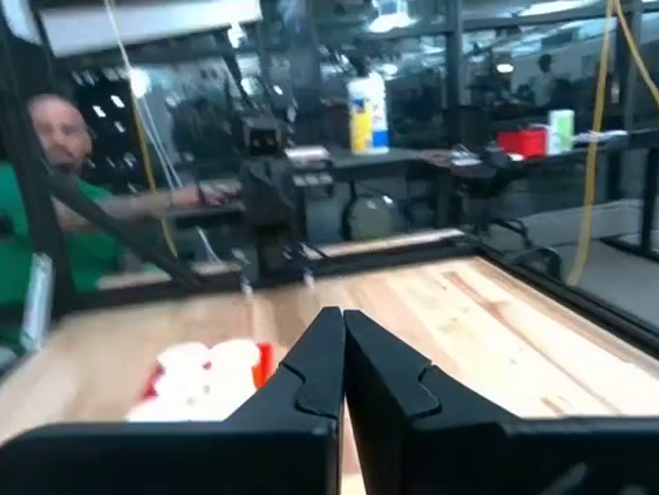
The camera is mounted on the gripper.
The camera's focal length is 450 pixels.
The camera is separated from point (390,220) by 386 cm.
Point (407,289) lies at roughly 70 cm from the camera.
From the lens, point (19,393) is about 50 cm away.
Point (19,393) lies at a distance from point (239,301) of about 32 cm.
